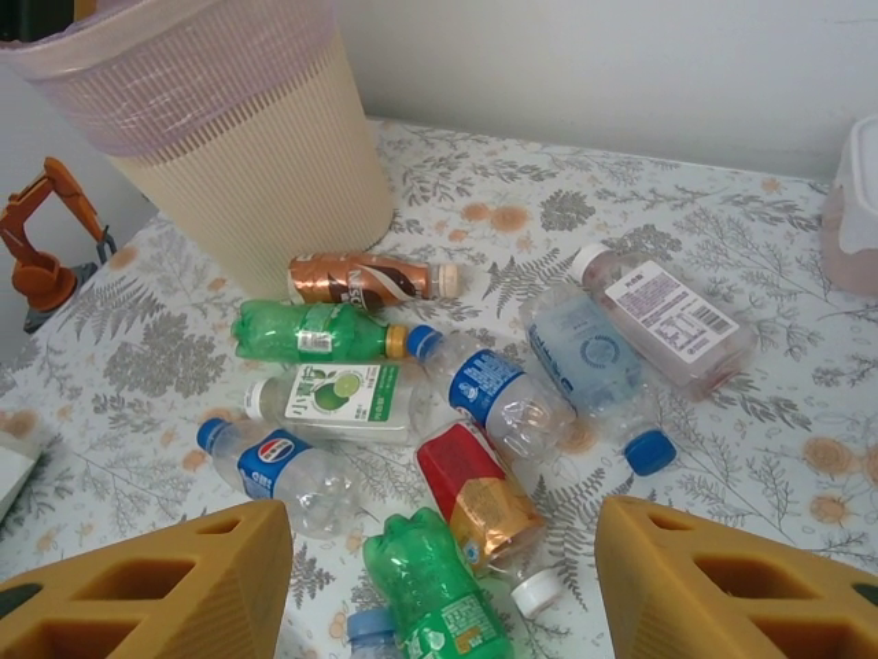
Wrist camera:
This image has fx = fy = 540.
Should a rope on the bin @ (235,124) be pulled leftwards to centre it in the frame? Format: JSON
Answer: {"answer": "no"}
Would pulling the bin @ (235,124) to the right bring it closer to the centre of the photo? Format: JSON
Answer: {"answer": "yes"}
